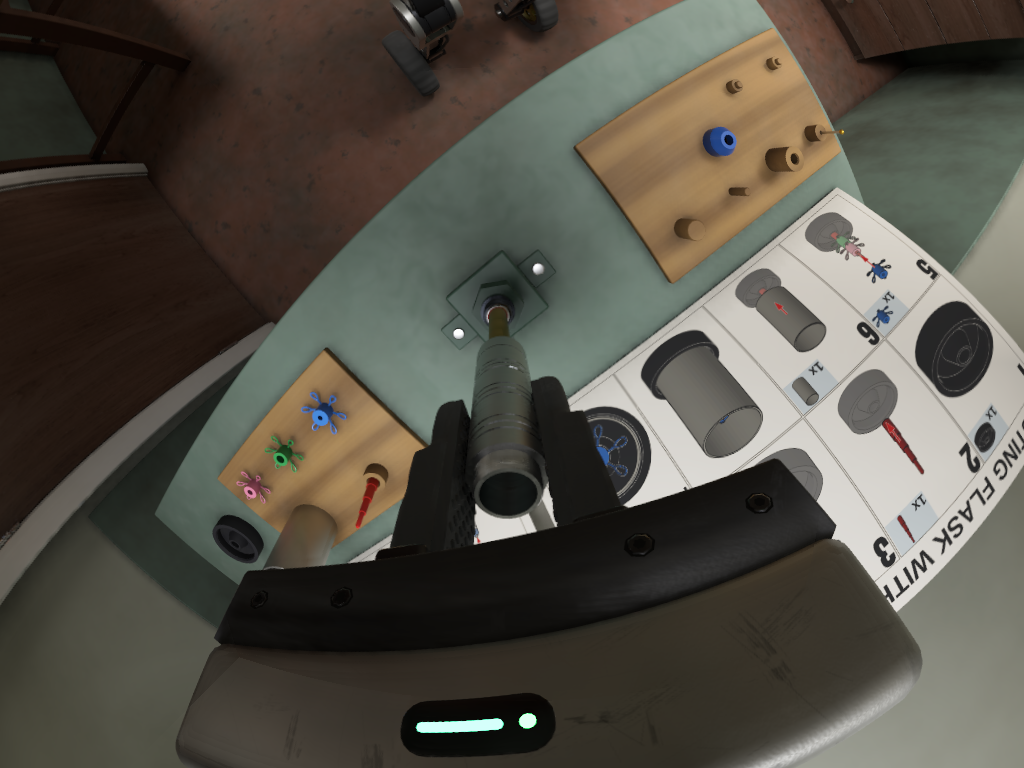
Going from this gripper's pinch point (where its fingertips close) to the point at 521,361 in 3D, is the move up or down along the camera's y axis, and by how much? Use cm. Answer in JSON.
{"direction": "up", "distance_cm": 2.0}

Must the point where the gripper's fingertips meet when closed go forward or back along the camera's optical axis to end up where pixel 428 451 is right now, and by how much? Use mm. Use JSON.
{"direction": "back", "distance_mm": 33}

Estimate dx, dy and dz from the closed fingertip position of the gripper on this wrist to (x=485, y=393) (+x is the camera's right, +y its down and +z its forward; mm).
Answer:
(-6, -7, -7)

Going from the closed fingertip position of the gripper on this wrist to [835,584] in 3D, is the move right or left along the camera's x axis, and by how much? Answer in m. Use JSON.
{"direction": "right", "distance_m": 0.045}

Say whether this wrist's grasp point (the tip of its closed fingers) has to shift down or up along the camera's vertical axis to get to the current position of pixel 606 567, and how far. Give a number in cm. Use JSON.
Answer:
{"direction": "down", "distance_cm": 1.6}

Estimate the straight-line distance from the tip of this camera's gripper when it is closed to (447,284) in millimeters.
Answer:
195

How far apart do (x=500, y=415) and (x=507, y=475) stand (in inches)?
0.91

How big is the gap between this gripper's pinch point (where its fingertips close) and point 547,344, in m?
0.200

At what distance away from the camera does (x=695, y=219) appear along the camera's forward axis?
11.51 inches

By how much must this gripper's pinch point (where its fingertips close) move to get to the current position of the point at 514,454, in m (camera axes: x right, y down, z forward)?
(0.004, 0.009, -0.041)

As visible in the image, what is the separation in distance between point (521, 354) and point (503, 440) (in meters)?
0.079

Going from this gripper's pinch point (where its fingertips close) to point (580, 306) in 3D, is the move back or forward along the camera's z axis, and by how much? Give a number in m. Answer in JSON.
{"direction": "forward", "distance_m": 0.179}

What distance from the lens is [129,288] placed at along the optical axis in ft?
2.239

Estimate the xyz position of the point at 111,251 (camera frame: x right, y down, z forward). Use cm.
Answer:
(-107.0, -35.4, 65.6)

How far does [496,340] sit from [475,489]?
9.8cm

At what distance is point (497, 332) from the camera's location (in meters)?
0.223

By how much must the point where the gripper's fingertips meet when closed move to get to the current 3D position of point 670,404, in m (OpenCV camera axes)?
(0.130, 0.006, 0.154)

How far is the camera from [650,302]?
0.332 metres

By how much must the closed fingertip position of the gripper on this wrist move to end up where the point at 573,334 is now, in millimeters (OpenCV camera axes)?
(56, -53, 189)

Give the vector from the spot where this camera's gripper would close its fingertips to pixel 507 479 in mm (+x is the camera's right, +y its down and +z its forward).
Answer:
(2, 22, -19)
